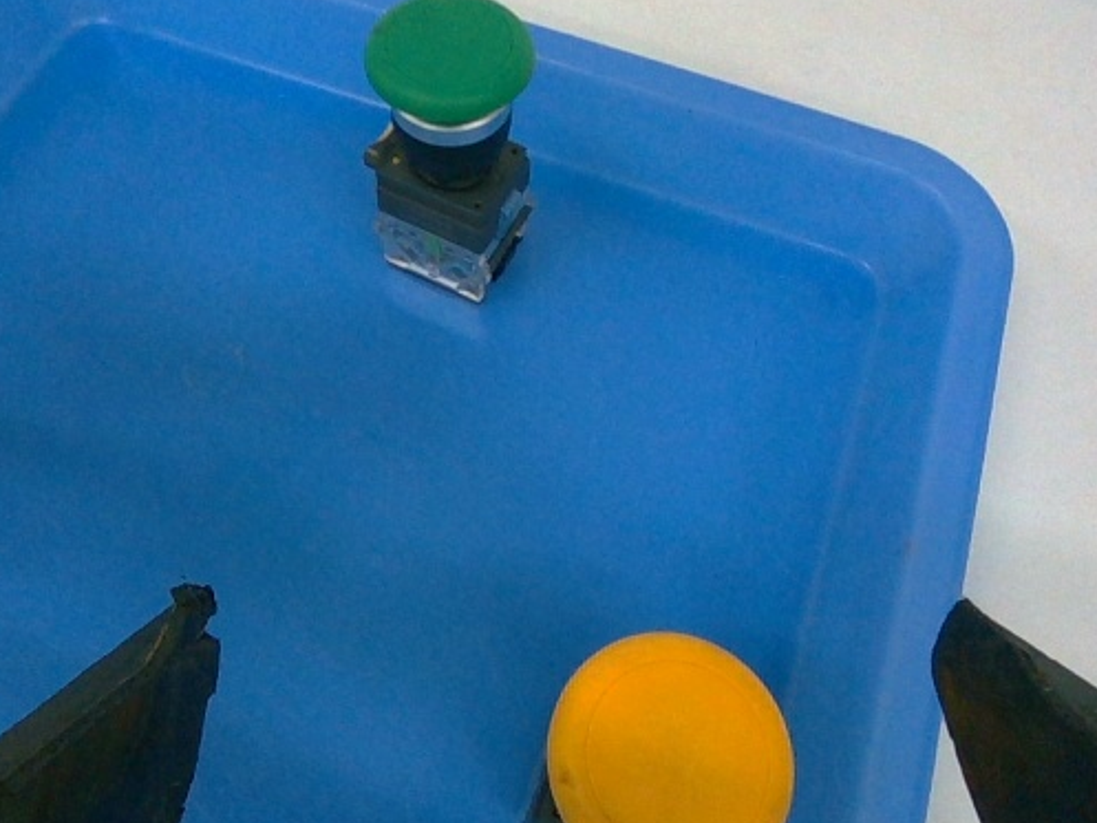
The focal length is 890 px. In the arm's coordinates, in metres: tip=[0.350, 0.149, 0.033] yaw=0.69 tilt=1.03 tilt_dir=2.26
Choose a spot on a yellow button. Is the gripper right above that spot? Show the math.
Yellow button: at (665, 764)
Where the gripper would land: (550, 717)
Offset right in the image ~ 0.018 m
Offset up in the image ~ -0.007 m
Image right, in the arm's axes = (cos(yaw), sin(yaw)) = (cos(0.69), sin(0.69)) = (0.771, 0.637)
Image up, in the arm's axes = (-sin(yaw), cos(yaw)) = (-0.637, 0.771)
Move = offset right * image right + offset up * image up = 0.018 * (0.771, 0.637) + (-0.007) * (-0.637, 0.771) = (0.018, 0.006) m
New position = tip + move = (0.350, 0.149) + (0.018, 0.006) = (0.368, 0.155) m
Distance to move = sqrt(0.018**2 + 0.006**2) = 0.019 m
Lined up (within 0.02 m)? 0.019 < 0.02, so yes
